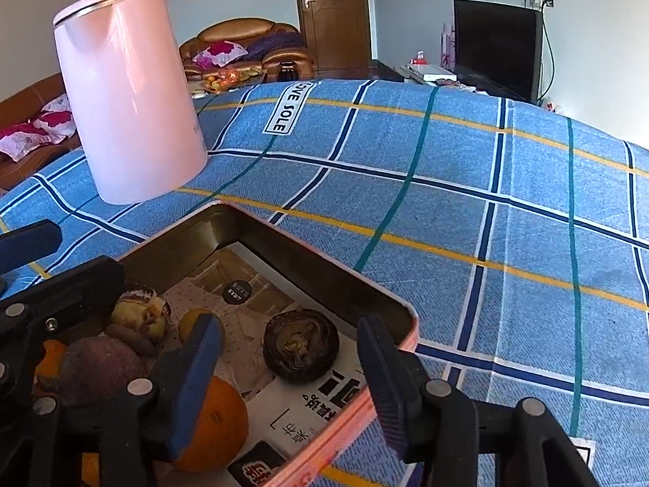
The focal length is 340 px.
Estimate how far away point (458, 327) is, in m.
0.17
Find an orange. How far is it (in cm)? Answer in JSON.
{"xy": [222, 425], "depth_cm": 11.6}
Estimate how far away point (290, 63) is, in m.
2.95
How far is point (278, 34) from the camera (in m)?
3.11
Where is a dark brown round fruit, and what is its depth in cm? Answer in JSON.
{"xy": [302, 343], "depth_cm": 14.8}
